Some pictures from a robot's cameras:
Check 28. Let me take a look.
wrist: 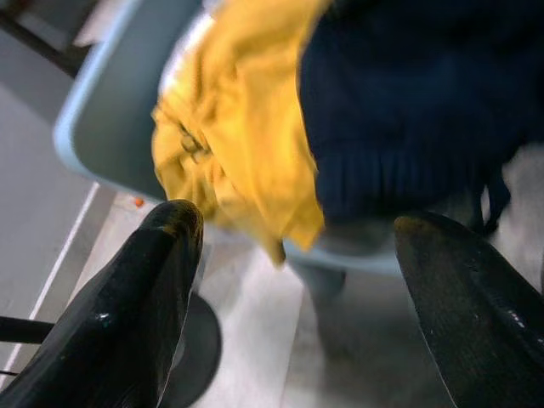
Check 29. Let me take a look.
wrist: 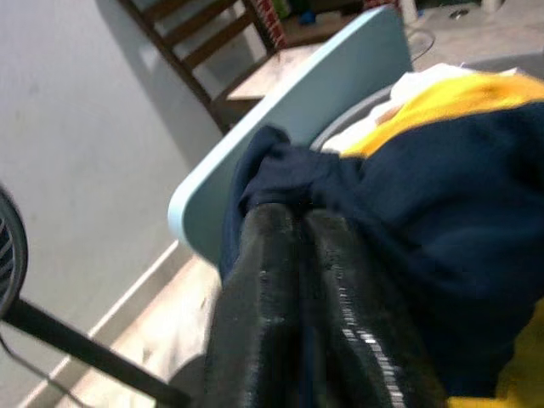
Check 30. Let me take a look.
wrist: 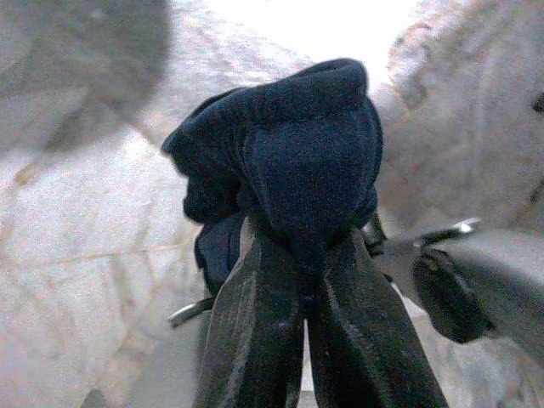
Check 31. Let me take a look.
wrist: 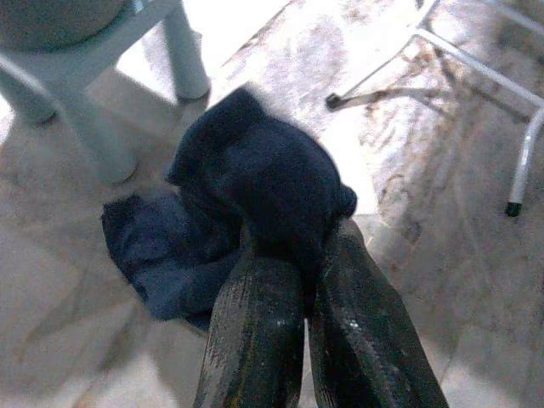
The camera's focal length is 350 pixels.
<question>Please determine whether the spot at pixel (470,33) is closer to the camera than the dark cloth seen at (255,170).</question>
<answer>no</answer>
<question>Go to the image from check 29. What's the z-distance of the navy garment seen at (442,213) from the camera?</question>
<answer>9.0 centimetres</answer>
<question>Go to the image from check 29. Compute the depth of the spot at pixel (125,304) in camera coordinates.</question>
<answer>102.4 centimetres</answer>
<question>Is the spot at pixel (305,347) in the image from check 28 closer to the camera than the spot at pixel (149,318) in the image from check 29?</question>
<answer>yes</answer>
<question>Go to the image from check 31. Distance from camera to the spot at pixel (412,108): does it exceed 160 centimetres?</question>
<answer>no</answer>
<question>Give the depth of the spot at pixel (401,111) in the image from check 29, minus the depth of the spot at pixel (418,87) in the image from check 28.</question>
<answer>5.3 centimetres</answer>
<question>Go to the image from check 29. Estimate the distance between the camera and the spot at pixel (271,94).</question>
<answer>31.8 centimetres</answer>
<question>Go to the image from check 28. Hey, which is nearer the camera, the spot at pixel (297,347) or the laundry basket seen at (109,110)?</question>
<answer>the laundry basket seen at (109,110)</answer>
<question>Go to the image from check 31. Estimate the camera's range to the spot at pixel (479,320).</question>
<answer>72.0 centimetres</answer>
